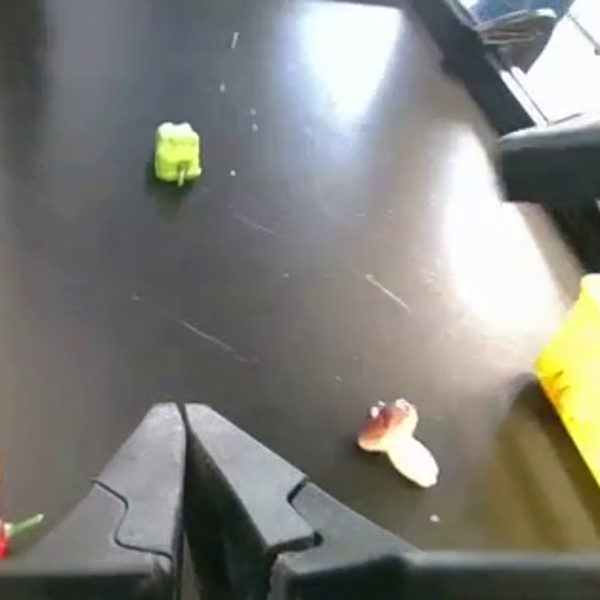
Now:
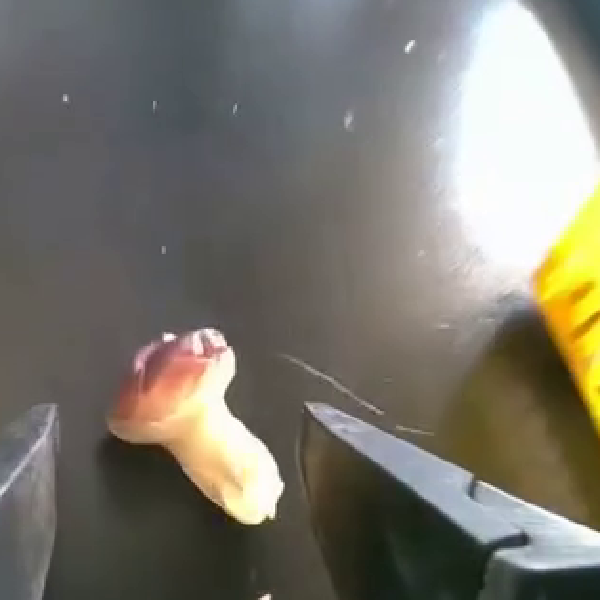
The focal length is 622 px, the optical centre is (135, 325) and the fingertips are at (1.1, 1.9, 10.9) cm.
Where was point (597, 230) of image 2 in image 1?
[562, 347]
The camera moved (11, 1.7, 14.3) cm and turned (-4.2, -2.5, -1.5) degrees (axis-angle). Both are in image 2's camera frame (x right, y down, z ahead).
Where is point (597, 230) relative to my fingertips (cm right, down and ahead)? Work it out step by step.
In image 1: (562, 347)
Lens distortion: small
Without the rotation = (562, 347) rotated by (4.2, 2.5, 1.5) degrees = (603, 313)
Disparity in y = 313 - 230 = 83 px
Pixels from centre = 313 - 325 = -12 px
Depth = (focal length × move down - pixels from centre × move ahead) / disparity = (622 × 1.7 - (-12) × 14.3) / 83 = (1057.4 - (-171.6)) / 83 = 1229 / 83 = 14.8 cm
Right of the camera = (x - centre x) × depth / focal length = (597 - 135) × 14.8 / 622 = 11.0 cm
Down from the camera = (y - centre y) × depth / focal length = (230 - 325) × 14.8 / 622 = -2.3 cm
From the fingertips = (right, down, depth) - fingertips = (11.0, -2.3, 14.8) - (1.1, 1.9, 10.9) = (9.9, -4.2, 3.9) cm
Between the fingers? no
